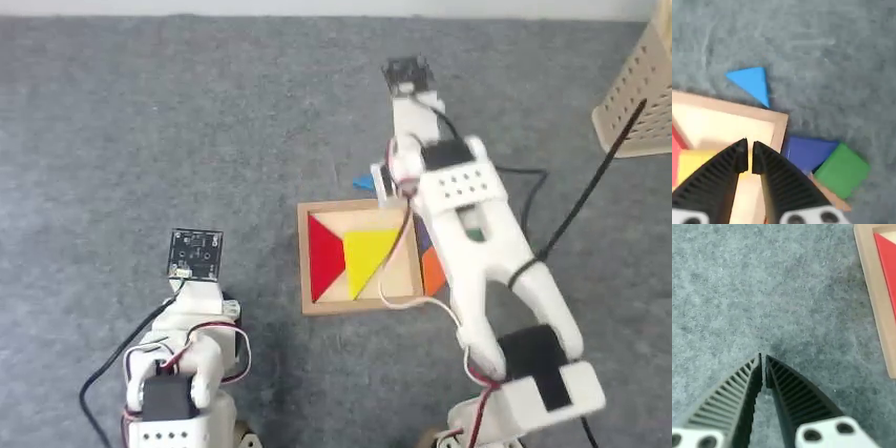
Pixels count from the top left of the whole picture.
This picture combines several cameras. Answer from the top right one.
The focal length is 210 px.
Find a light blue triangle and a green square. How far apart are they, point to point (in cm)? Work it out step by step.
Light blue triangle: at (750, 81), depth: about 17.6 cm
Green square: at (842, 170), depth: about 17.3 cm
Difference in the image plane: about 10.5 cm
Depth difference = 17.6 - 17.3 = 0.3 cm
Straight-line distance = sqrt(difference in the image plane^2 + depth difference^2) = sqrt(10.5^2 + 0.3^2) = 10.5 cm
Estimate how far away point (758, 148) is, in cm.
12.2
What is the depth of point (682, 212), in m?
0.073
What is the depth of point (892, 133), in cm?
18.3
